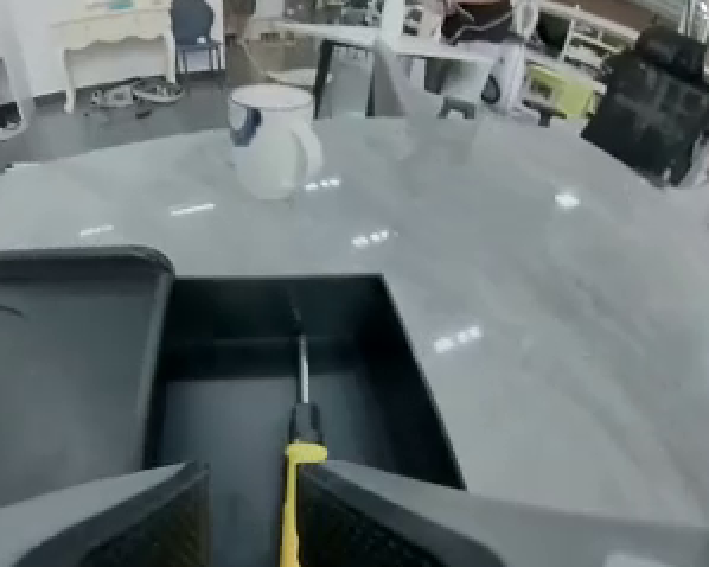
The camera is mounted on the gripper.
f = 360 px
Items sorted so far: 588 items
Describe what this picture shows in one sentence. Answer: A gripper is positioned over an open black box holding a yellow-and-black screwdriver on a shiny grey table, with a white mug nearby and a cluttered room in the background.
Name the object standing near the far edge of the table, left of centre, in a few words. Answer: A white mug
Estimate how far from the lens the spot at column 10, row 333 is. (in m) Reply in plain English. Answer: Close to 0.111 m.
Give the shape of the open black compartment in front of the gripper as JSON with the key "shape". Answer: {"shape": "rectangular"}
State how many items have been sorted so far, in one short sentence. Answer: So far, 588 items have been sorted.
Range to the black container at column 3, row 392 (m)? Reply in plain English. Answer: Around 0.094 m.
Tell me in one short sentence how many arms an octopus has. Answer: An octopus has eight arms.
